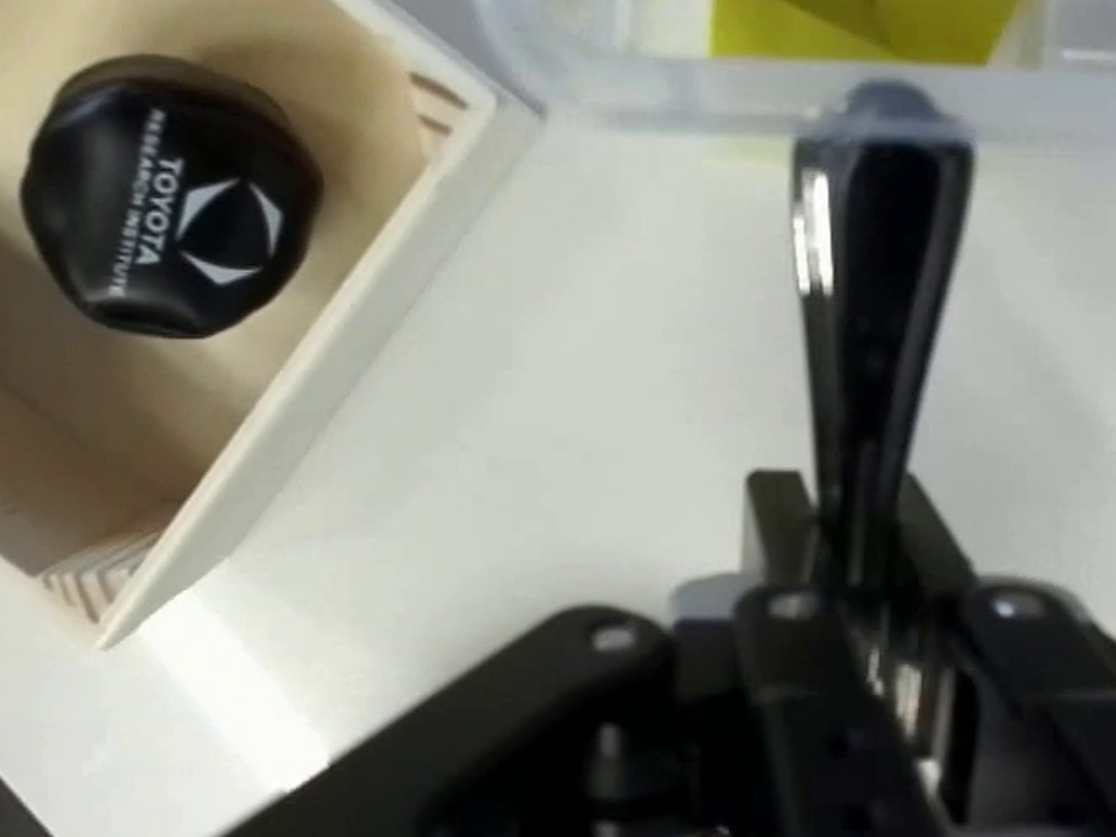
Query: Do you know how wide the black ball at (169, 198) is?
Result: 5.3 centimeters wide.
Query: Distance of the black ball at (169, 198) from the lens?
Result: Roughly 23.4 centimeters from the viewpoint.
